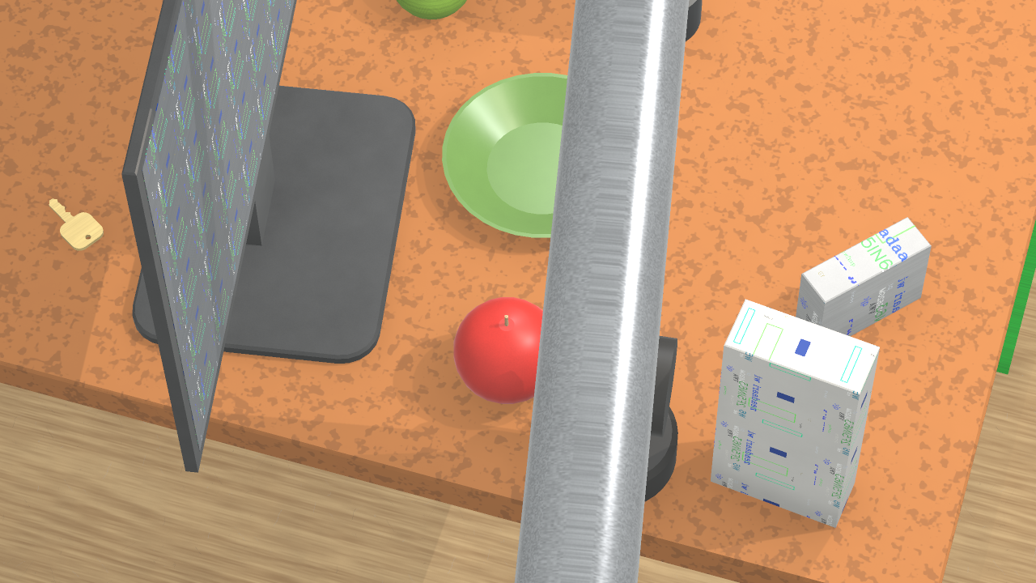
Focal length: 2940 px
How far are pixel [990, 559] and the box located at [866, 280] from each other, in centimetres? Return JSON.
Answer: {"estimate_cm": 95}
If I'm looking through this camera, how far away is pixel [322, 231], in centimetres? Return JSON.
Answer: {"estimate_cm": 203}
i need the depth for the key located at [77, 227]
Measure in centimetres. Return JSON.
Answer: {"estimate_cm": 205}
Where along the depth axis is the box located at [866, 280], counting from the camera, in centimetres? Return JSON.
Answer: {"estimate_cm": 194}
